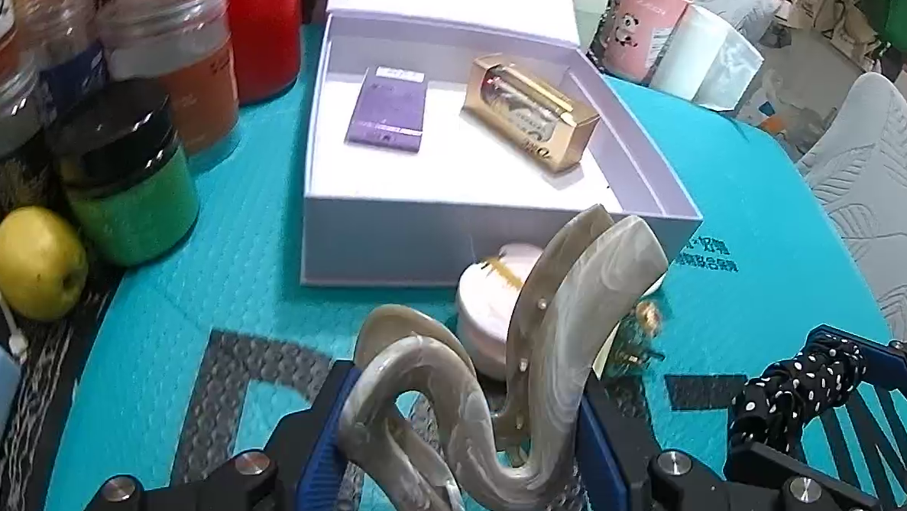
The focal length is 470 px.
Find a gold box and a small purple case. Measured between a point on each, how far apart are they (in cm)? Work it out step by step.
Gold box: at (531, 113), depth ≈ 32.9 cm
Small purple case: at (386, 107), depth ≈ 32.2 cm
Gap across the image ≈ 10.5 cm
Depth gap = 32.9 - 32.2 = 0.7 cm
Straight-line distance = √(gap across the image² + depth gap²) = √(10.5² + 0.7²) = 10.5 cm
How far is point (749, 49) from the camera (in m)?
0.443
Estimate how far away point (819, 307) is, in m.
0.318
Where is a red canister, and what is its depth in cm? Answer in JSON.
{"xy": [252, 0], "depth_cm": 26.5}
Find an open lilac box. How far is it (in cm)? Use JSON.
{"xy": [384, 237], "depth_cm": 21.5}
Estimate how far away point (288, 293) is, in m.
0.224
